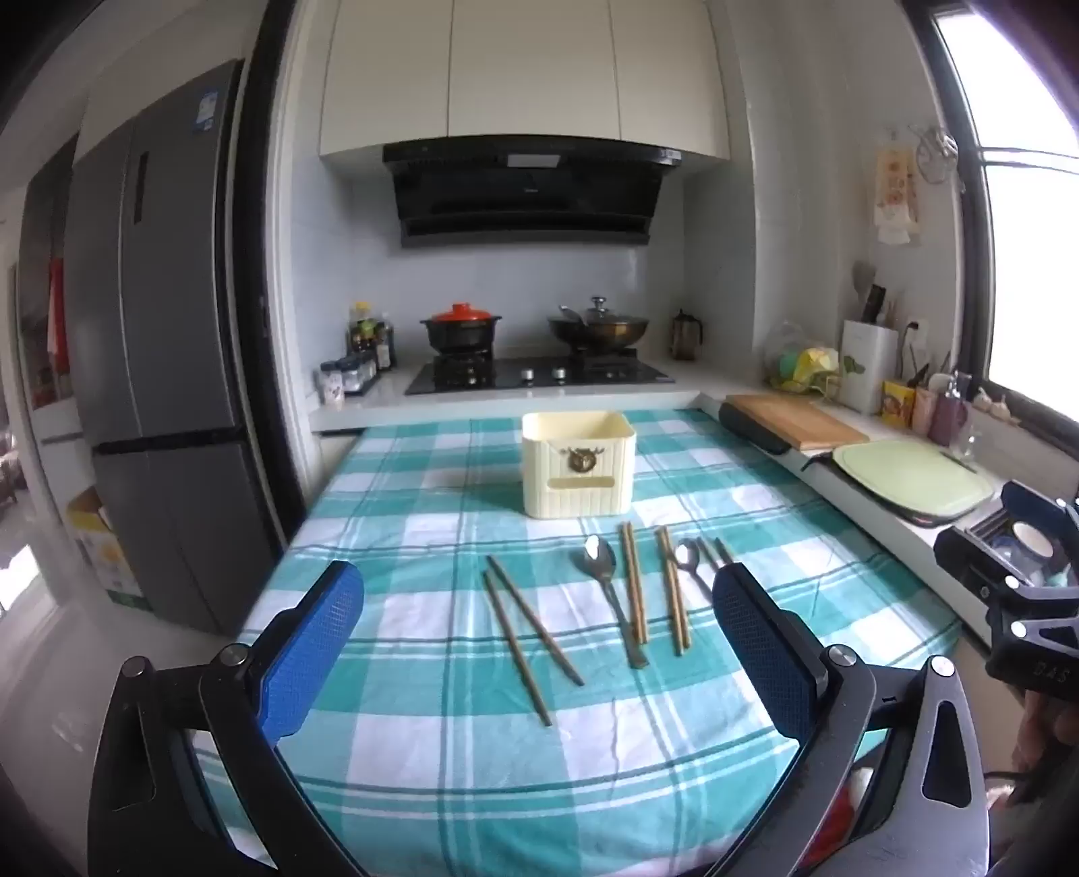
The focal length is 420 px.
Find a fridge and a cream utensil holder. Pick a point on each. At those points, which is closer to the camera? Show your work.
Fridge: pixel (185, 494), depth: about 91.4 cm
Cream utensil holder: pixel (574, 455), depth: about 57.4 cm
Comparison: 57.4 < 91.4
Closer to the camera: cream utensil holder
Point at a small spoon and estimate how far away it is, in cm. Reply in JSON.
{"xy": [687, 555], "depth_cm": 49.0}
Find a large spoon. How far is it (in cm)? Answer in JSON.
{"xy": [597, 558], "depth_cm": 49.3}
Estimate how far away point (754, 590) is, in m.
0.088
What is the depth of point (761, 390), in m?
1.074
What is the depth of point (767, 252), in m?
1.016
